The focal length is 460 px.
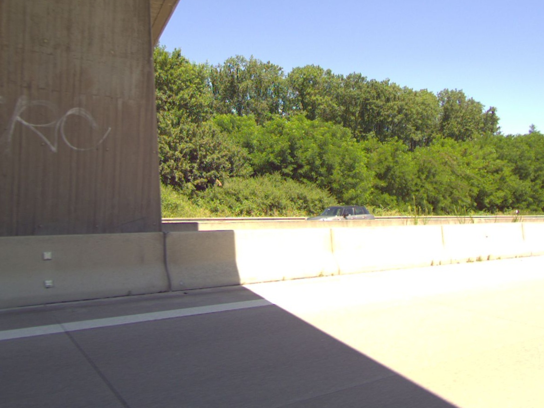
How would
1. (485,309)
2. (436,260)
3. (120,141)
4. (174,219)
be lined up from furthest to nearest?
(436,260)
(174,219)
(120,141)
(485,309)

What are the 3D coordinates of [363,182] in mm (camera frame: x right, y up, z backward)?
(8070, 1926, -42401)

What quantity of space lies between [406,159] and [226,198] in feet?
74.1

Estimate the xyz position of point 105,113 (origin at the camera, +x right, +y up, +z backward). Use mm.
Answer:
(-2711, 1414, -7110)

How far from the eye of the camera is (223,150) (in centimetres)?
3699

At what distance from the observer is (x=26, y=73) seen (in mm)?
6287

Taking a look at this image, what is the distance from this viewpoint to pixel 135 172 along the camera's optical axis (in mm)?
7483

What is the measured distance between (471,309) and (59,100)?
21.3 ft

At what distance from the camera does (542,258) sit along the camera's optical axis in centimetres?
1191

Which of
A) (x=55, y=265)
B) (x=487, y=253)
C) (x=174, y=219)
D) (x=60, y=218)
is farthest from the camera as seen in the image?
(x=487, y=253)

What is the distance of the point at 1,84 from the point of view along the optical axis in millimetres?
6080

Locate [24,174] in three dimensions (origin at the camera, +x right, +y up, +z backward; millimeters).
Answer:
(-3706, 415, -6414)

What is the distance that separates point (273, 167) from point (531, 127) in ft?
179

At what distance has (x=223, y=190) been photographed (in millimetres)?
35107

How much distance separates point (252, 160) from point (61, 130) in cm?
3943

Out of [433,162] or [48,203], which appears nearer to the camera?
[48,203]

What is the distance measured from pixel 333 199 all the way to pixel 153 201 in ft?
106

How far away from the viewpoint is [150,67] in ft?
24.2

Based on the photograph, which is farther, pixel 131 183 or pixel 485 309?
pixel 131 183

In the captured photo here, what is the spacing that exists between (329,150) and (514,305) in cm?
3625

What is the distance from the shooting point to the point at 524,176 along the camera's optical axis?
62090mm

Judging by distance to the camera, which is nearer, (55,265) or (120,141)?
(55,265)

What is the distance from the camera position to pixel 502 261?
35.9 ft
